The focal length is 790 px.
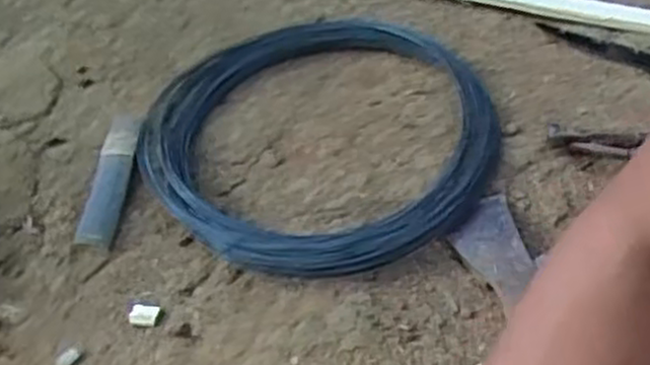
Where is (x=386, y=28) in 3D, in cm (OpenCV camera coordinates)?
(6.8, -16.9, 86.5)

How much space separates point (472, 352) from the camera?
61.6cm

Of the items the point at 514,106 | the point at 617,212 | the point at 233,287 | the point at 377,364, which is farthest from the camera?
the point at 514,106

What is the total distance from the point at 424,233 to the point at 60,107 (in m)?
0.42

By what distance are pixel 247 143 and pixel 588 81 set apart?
1.143 feet

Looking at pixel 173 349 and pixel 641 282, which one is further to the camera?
pixel 173 349

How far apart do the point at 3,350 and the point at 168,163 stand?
8.30 inches

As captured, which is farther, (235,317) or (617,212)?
(235,317)

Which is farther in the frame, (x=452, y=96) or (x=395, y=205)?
(x=452, y=96)

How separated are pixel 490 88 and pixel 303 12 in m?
0.26

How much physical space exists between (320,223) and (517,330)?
32.2 cm

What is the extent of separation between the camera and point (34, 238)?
2.508 feet

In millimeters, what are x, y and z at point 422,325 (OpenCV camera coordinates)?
(78, 113, 631)

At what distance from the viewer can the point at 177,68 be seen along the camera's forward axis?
865 mm

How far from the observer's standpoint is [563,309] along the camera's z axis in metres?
0.37

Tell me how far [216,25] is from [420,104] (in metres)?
0.28

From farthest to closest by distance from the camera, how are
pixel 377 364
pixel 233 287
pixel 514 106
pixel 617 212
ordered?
pixel 514 106 > pixel 233 287 > pixel 377 364 > pixel 617 212

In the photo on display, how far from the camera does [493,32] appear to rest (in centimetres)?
85.2

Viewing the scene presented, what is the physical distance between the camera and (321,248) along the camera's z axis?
2.184 feet

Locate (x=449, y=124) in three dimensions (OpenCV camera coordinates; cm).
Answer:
(12.1, -5.6, 76.0)

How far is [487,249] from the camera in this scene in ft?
2.15

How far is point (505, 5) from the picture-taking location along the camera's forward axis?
0.88m

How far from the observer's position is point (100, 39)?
93.5cm
